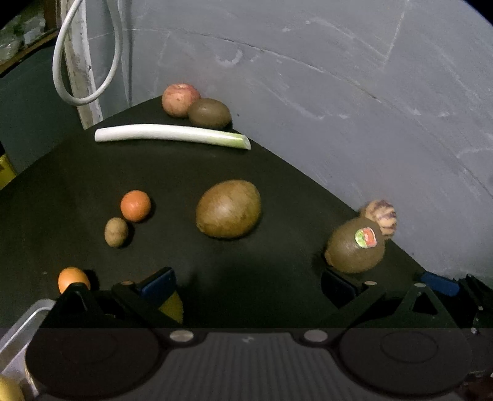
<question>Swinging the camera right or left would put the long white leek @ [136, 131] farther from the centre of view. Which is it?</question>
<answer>right</answer>
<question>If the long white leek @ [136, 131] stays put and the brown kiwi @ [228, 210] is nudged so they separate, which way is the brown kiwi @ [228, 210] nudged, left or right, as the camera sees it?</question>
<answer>right</answer>
